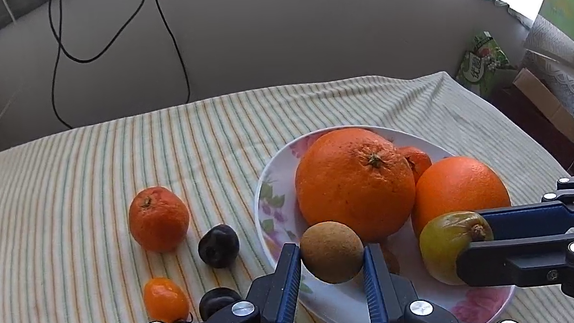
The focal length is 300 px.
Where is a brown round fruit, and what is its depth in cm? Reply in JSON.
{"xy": [331, 251], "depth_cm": 11.3}
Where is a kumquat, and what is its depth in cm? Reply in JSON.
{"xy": [166, 302], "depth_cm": 12.1}
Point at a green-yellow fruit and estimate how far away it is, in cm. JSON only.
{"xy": [444, 249], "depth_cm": 11.4}
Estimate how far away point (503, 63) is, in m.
0.705
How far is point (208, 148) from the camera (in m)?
0.234
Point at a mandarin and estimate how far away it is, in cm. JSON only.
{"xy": [159, 218], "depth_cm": 14.4}
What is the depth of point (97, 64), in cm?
33.1
